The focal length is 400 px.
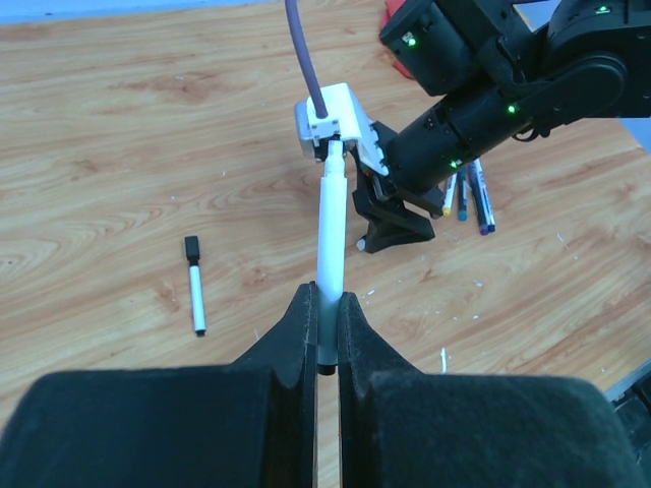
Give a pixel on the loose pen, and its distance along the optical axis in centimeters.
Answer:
[196,295], 38.9 centimeters

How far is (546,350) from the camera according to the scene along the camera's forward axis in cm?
45.4

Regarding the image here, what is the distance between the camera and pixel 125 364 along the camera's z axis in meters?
0.35

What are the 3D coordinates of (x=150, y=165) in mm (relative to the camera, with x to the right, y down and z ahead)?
(-207, -94, 450)

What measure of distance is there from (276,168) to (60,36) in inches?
13.05

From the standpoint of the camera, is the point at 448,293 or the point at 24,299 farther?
the point at 448,293

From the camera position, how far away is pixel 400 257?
46.7 cm

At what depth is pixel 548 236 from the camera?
0.53 metres

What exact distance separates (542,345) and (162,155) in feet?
1.62

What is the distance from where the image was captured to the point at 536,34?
27.2 cm

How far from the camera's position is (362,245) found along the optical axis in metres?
0.46

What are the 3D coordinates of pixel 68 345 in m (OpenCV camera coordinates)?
(-0.236, 0.087, 0.352)

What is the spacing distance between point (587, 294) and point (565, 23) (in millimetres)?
377

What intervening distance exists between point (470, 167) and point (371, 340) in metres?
0.51

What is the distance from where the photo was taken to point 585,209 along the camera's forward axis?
57.0cm

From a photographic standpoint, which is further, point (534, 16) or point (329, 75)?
point (534, 16)

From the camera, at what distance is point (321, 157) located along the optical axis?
0.987ft

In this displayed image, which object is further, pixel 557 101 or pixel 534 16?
pixel 534 16

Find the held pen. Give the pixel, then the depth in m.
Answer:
[331,234], 0.133 m
